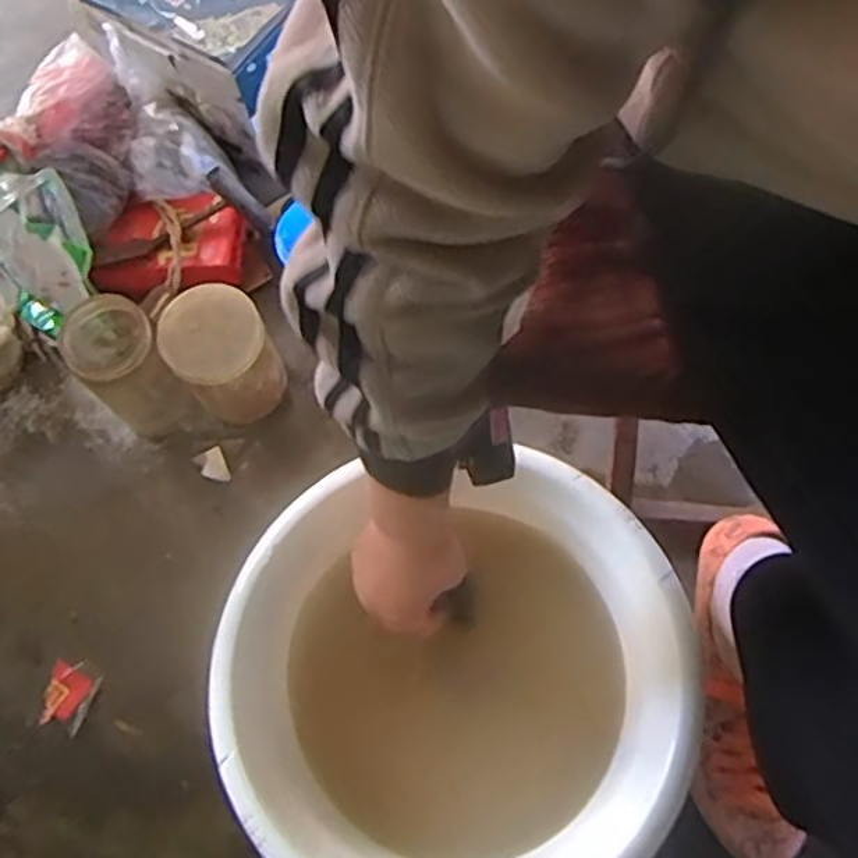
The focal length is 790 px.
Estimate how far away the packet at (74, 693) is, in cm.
66.3
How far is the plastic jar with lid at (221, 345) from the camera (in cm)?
70.9
